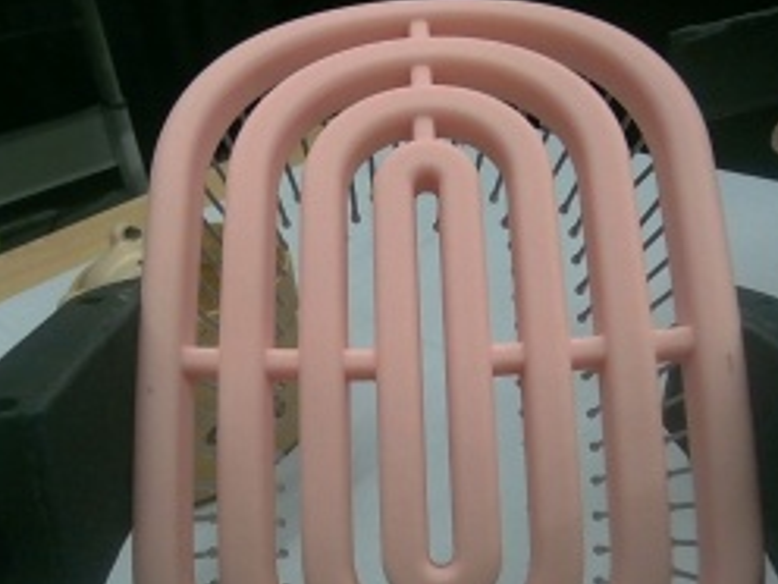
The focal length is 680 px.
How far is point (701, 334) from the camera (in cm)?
7.6
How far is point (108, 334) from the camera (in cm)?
7.5
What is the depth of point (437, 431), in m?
0.28
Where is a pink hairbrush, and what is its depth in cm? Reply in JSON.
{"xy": [472, 576], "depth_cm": 7.4}
